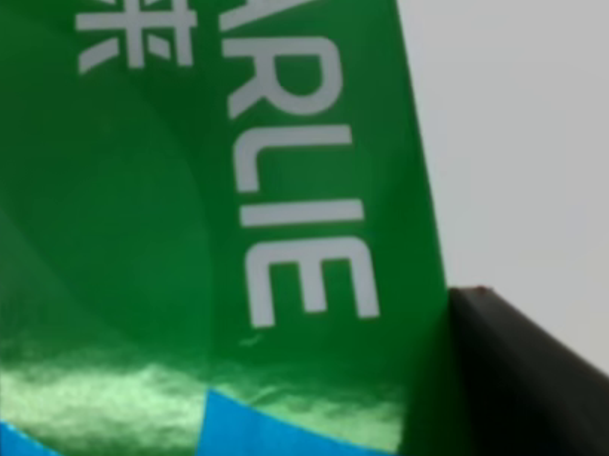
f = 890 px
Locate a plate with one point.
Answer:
not in this picture
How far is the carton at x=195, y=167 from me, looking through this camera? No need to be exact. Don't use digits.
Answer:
eleven centimetres
